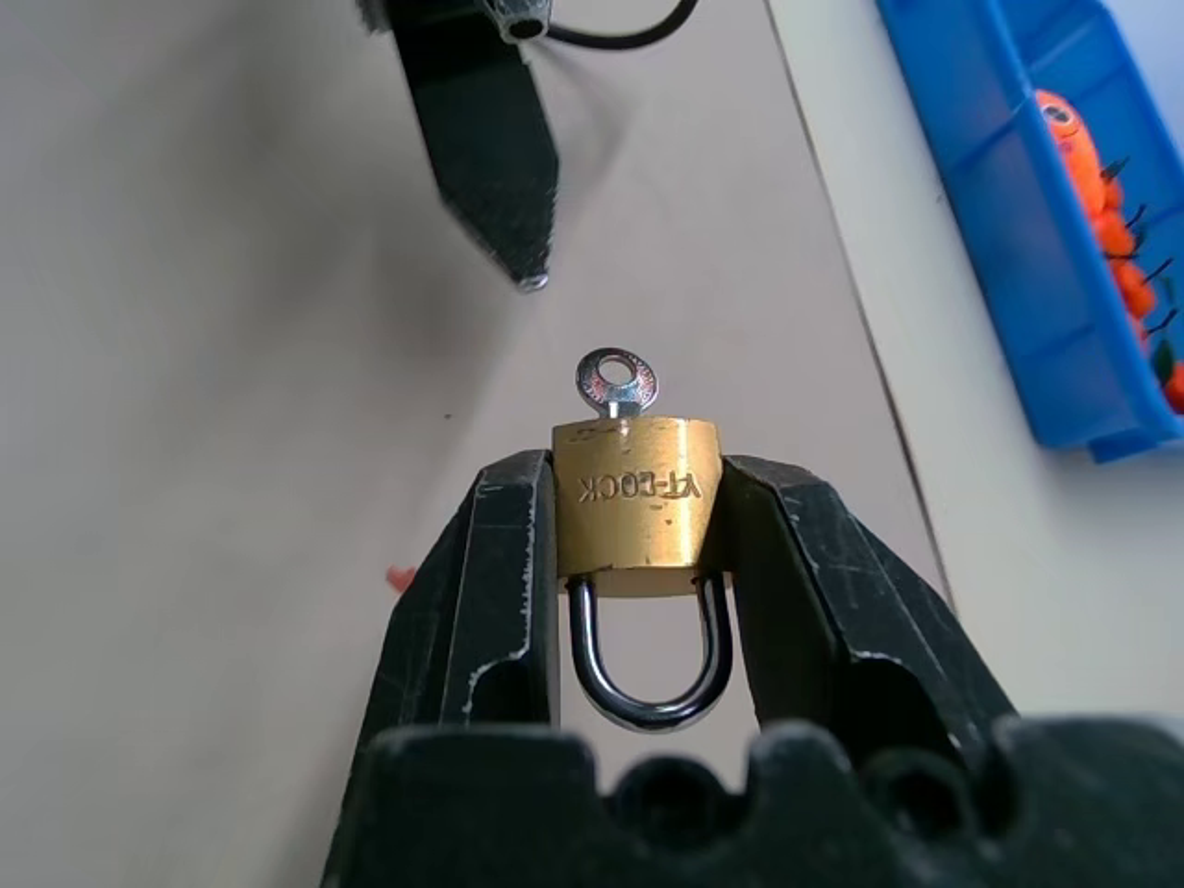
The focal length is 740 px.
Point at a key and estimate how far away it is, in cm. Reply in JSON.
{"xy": [615, 385], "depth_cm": 10.7}
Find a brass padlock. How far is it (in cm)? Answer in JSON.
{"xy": [635, 494], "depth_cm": 9.3}
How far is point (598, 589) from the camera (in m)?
0.10
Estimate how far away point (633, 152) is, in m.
0.28
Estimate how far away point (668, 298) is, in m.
0.26
